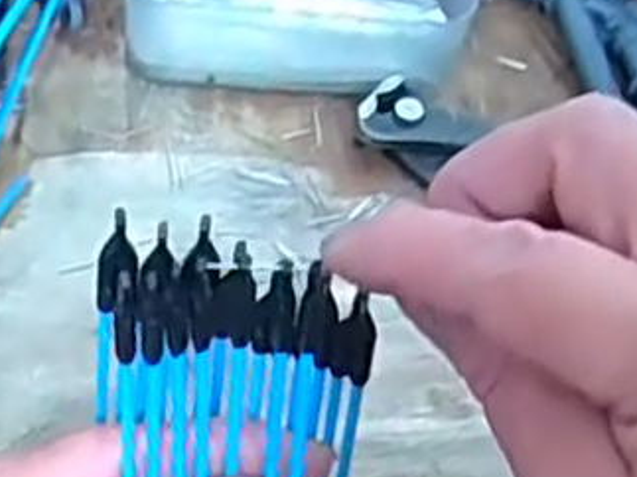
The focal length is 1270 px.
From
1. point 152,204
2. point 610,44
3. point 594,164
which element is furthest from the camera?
point 610,44

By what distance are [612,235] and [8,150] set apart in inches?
10.04

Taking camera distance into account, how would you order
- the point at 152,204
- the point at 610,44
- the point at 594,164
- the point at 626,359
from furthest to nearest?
the point at 610,44, the point at 152,204, the point at 594,164, the point at 626,359

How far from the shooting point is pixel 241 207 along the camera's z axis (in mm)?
415

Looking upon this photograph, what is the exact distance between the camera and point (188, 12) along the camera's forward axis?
43.4cm

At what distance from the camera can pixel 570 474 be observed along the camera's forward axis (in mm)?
205

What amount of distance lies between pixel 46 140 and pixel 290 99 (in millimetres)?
86

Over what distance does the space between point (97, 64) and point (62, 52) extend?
0.014 m

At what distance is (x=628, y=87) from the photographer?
464 millimetres

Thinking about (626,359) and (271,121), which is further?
(271,121)

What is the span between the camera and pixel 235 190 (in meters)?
0.422

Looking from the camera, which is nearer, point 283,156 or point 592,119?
point 592,119

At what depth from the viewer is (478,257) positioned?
0.655ft

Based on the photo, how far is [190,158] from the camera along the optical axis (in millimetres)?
427

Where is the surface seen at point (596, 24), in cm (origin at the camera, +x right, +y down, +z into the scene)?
(9.9, -7.7, 47.3)

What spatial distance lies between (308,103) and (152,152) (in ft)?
0.189

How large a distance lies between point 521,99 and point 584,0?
4.5 centimetres

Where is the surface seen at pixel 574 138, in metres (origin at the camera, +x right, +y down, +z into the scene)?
(0.041, -0.016, 0.210)

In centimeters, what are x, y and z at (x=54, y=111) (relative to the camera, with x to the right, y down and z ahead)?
(-9.0, -4.3, 43.1)

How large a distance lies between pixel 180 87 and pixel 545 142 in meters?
0.247

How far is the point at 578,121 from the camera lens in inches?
8.27

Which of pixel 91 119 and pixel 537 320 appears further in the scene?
pixel 91 119

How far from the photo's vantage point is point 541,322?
0.194 metres
